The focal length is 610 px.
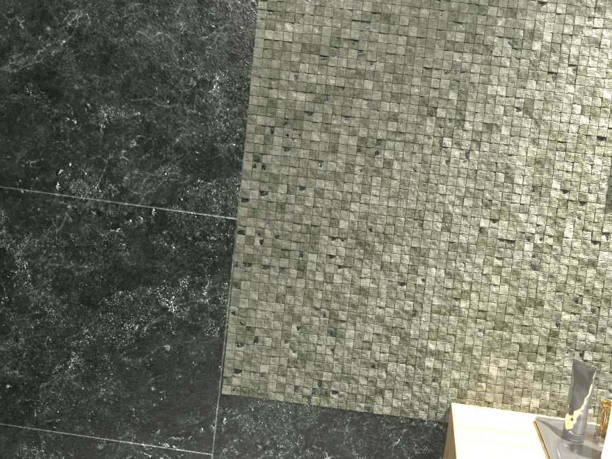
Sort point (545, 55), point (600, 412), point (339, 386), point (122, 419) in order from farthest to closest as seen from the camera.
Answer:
point (600, 412) > point (122, 419) > point (339, 386) > point (545, 55)

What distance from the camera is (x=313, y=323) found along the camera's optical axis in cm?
138

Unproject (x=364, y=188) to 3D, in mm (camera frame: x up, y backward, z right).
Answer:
(89, -1328, 127)

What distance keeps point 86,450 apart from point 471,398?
0.90m

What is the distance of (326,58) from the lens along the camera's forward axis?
52.0 inches

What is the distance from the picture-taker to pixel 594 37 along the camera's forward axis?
1.20m

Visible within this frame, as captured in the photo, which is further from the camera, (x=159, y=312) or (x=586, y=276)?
(x=159, y=312)

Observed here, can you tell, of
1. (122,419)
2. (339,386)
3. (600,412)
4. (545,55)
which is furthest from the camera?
(600,412)

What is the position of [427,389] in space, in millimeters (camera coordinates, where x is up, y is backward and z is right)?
(-359, -1345, 271)

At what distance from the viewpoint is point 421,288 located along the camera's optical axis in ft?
4.34

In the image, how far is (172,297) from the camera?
144 centimetres

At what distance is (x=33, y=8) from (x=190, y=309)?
74 centimetres

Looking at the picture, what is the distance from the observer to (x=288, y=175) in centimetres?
136

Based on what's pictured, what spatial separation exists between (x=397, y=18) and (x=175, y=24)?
482 mm

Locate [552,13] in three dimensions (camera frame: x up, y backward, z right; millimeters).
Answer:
(457, -1212, 517)

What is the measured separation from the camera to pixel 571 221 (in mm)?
1246

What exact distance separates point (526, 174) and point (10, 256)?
117cm

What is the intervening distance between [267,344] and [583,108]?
87 centimetres

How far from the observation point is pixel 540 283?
4.17ft

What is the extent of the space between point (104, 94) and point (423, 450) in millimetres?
1065

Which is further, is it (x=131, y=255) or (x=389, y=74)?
(x=131, y=255)

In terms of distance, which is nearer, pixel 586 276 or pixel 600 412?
pixel 586 276

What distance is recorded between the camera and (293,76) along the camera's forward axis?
1339 millimetres
